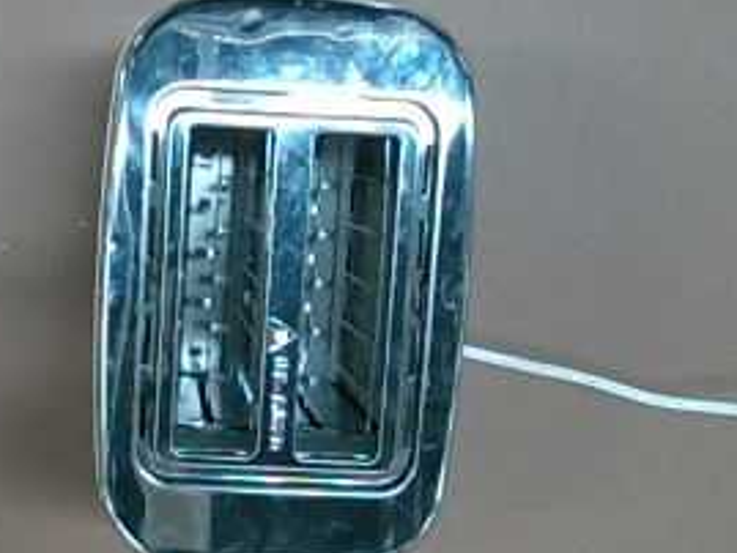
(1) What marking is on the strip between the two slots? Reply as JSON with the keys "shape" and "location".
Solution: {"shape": "triangle", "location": "strip between the two slots"}
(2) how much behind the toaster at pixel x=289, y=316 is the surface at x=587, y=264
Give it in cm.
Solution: 20.9
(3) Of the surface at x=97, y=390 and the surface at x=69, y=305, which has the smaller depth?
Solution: surface at x=97, y=390
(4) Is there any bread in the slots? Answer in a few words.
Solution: No, they are empty.
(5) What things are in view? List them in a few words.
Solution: A shiny metal toaster, its pale cord, and a plain brownish-grey surface
